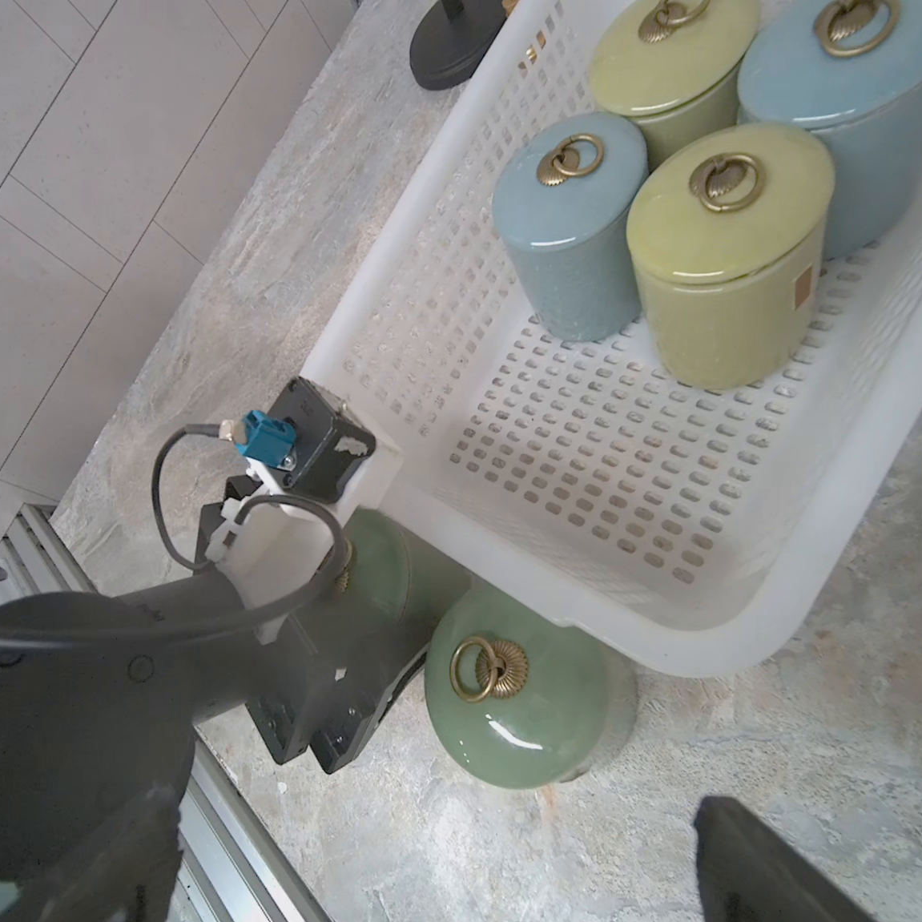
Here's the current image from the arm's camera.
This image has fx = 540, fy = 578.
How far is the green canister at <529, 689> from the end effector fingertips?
I estimate 12.4 centimeters.
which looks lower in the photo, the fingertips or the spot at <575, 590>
The fingertips are lower in the photo.
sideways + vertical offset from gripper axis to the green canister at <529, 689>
It's 3.6 centimeters right and 6.7 centimeters down in the gripper's frame.
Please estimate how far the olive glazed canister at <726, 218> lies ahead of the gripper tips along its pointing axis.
19.4 centimeters or so.
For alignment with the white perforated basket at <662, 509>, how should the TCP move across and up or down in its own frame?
Shift 12.4 centimeters right and 4.8 centimeters down.
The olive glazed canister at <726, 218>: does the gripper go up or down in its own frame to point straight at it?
Move up.
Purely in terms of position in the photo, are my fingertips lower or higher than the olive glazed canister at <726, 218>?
In the photo, the fingertips appear lower than the olive glazed canister at <726, 218>.
